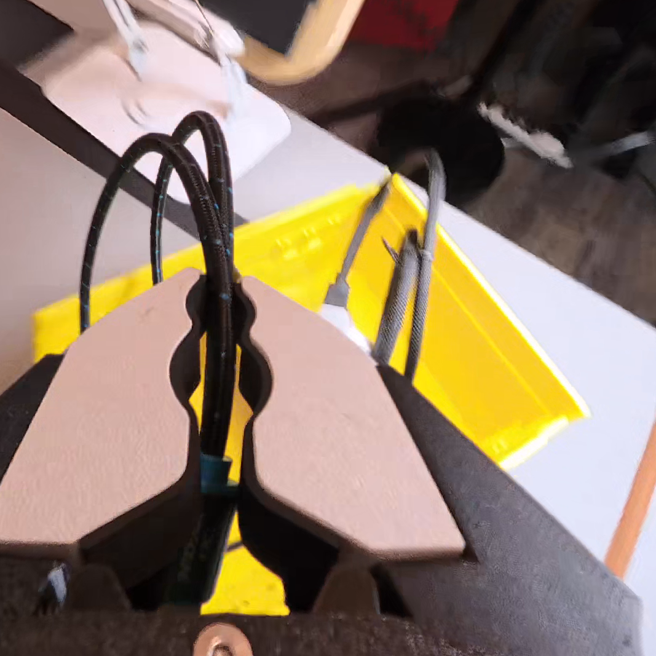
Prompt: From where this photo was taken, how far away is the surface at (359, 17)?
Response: It's 161.1 cm away.

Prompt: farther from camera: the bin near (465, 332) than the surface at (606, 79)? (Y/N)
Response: N

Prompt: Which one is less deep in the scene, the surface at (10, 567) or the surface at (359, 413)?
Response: It looks like the surface at (10, 567) is nearer.

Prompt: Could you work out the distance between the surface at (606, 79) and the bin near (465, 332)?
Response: The distance is about 174.2 cm.

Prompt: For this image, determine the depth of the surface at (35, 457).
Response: 6.7 cm from the camera.

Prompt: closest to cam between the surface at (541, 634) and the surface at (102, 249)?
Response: That's the surface at (541, 634).

